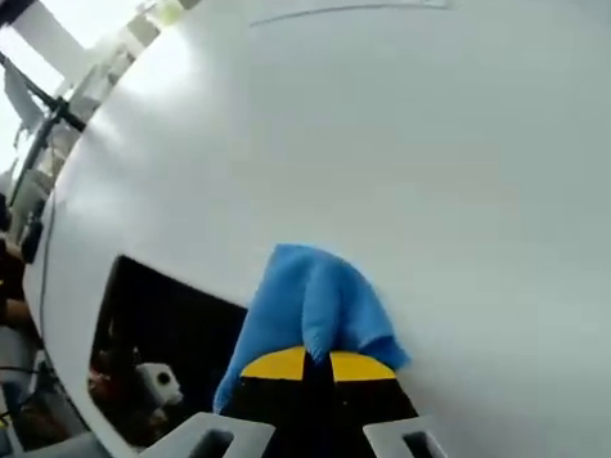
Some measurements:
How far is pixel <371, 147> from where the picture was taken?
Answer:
Somewhere near 171 mm.
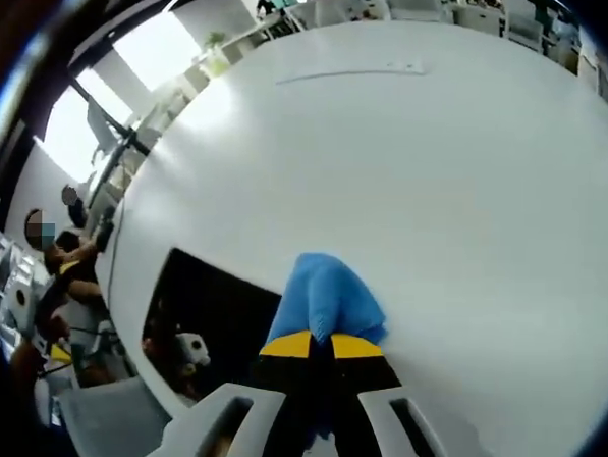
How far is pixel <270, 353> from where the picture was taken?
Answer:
Somewhere near 81 mm.
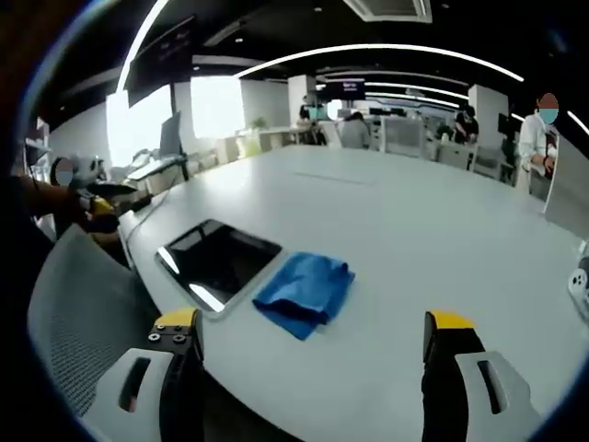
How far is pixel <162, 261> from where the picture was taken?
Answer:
Somewhere near 287 mm.
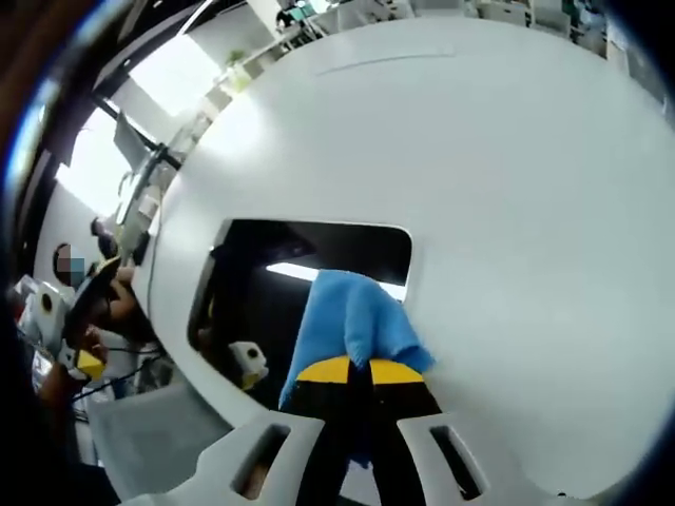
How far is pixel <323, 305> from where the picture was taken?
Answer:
Somewhere near 128 mm.
